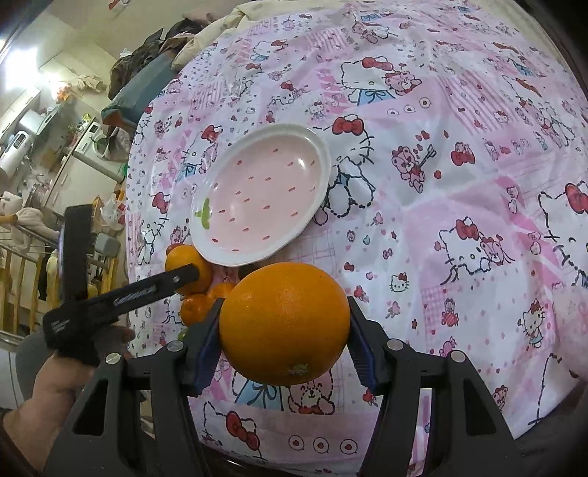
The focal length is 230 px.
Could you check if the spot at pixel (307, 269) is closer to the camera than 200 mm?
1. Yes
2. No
1
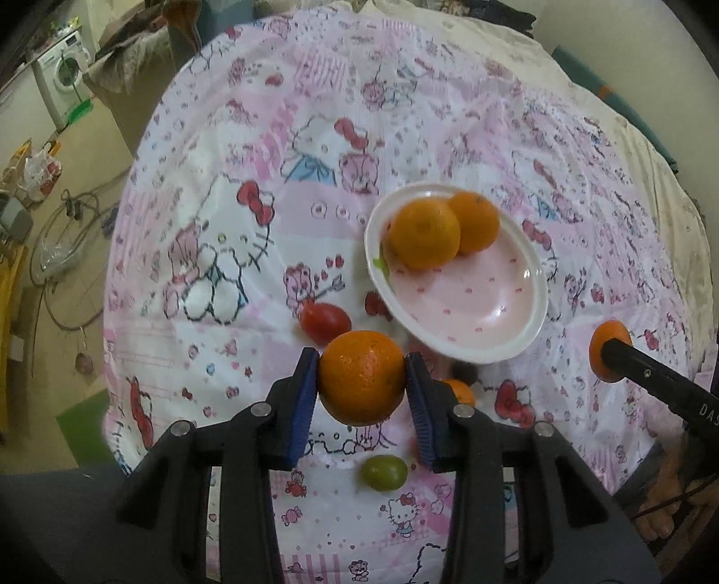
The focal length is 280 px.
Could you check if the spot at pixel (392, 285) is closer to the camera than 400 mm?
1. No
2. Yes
2
